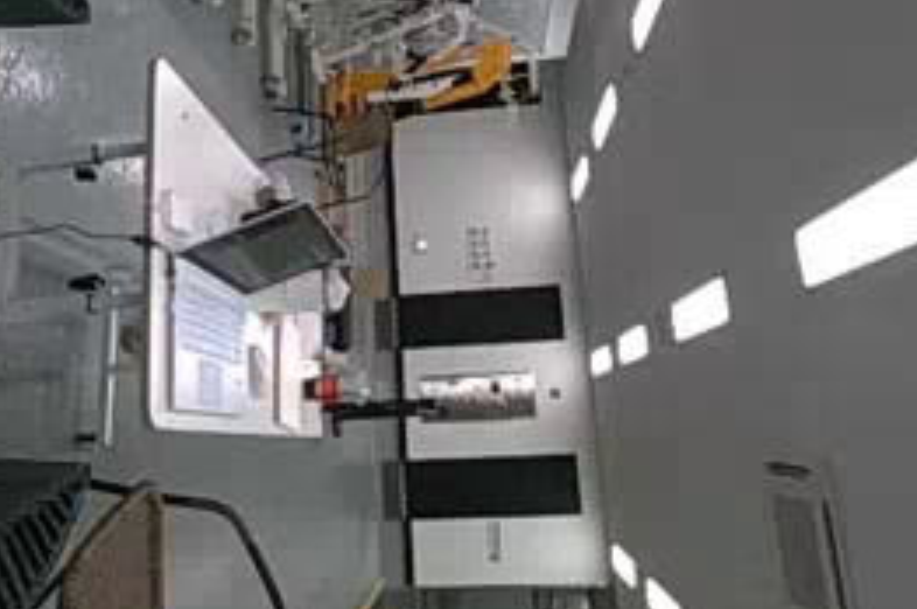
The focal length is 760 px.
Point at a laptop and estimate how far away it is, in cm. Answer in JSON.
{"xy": [281, 246], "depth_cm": 134.7}
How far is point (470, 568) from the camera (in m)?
9.374
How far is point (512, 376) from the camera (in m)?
9.321
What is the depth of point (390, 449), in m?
9.282
